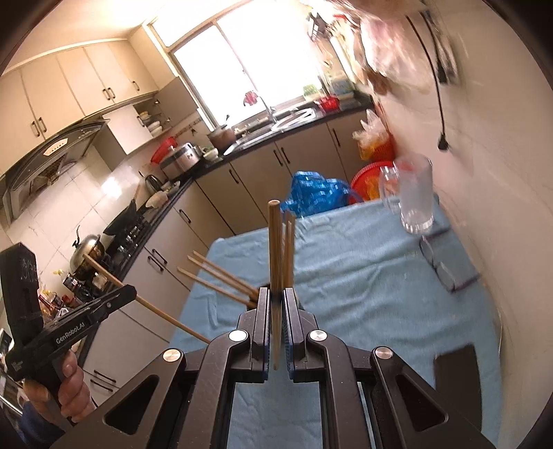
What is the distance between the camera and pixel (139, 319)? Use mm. It's roughly 904 mm from the lens.
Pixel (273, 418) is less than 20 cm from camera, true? No
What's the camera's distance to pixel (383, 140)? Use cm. It's 94.0 cm away.
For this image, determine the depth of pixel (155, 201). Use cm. It's 141.6 cm away.
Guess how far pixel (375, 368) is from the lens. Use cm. Around 5.9 cm.
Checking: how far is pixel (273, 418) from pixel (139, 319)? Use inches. About 38.2 in.
